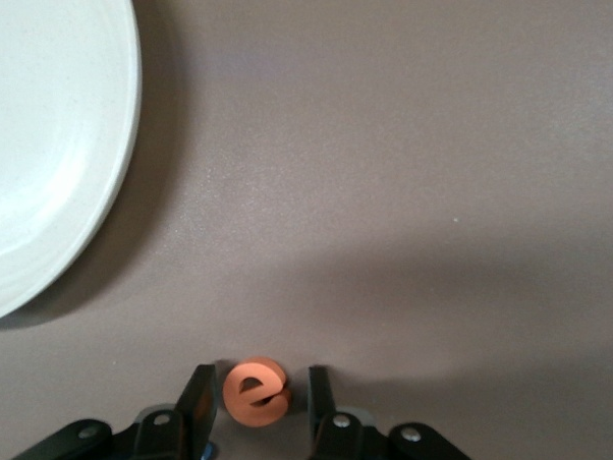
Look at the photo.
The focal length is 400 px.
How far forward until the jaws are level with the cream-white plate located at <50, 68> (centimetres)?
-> 1.9 cm.
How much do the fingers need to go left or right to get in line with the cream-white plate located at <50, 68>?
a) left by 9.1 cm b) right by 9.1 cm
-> a
